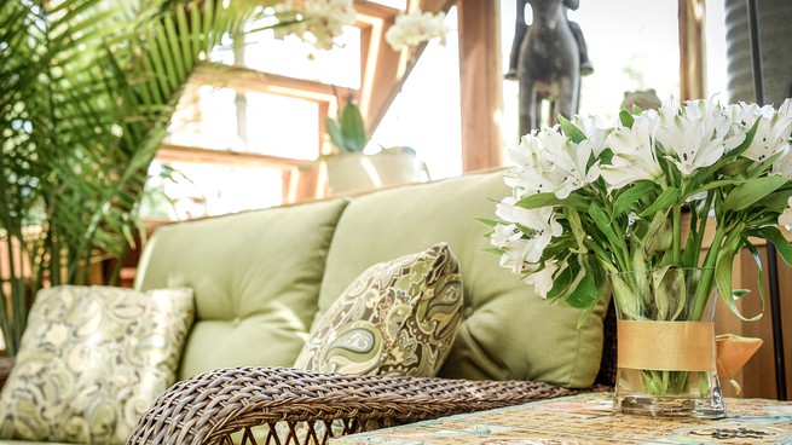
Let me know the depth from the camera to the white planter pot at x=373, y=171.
Approximately 2.707 metres.
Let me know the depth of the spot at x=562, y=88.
Approximately 2.412 metres.
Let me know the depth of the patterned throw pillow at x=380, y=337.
Approximately 1.788 metres.
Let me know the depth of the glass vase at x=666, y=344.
Approximately 1.488 metres.
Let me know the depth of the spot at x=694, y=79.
Approximately 2.237 metres.
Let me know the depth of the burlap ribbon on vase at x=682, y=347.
Approximately 1.486 metres.
